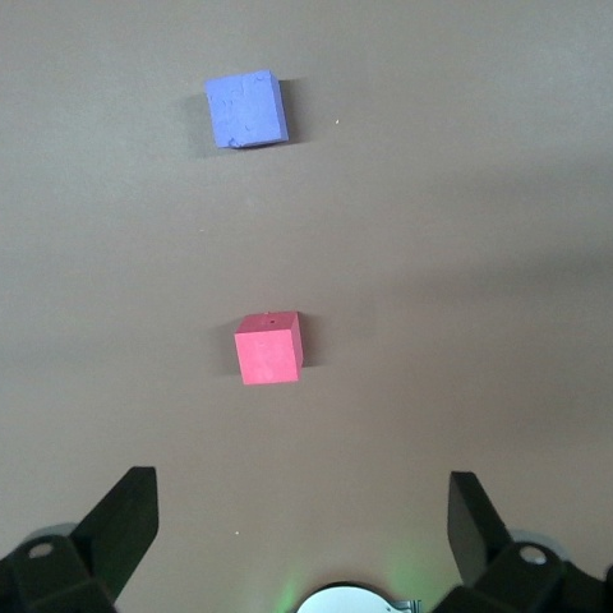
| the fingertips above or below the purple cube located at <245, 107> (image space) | Below |
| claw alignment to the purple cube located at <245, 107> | Left 7 centimetres, then up 22 centimetres |
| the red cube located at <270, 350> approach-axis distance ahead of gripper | 35 centimetres |
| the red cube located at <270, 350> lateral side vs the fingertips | Left |
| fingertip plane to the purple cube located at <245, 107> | 30 centimetres |
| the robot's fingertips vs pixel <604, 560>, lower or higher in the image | Higher |
